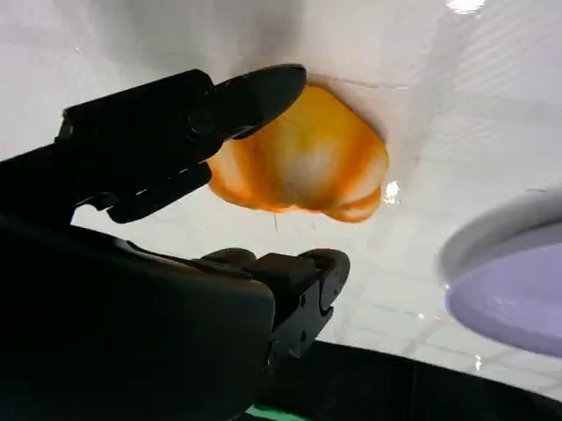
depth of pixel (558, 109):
17cm
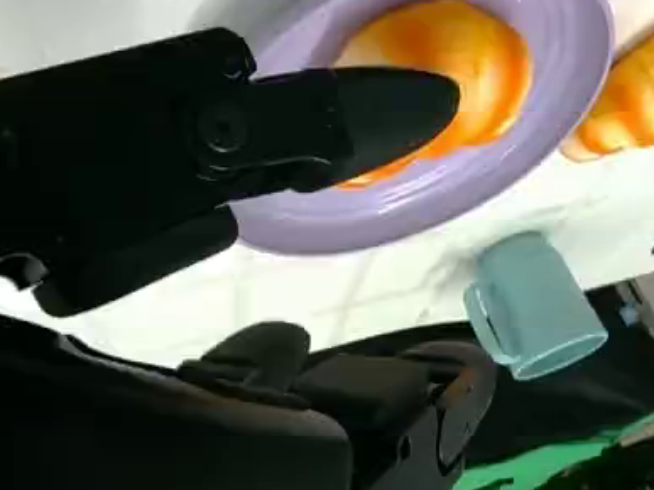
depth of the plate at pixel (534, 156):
36cm
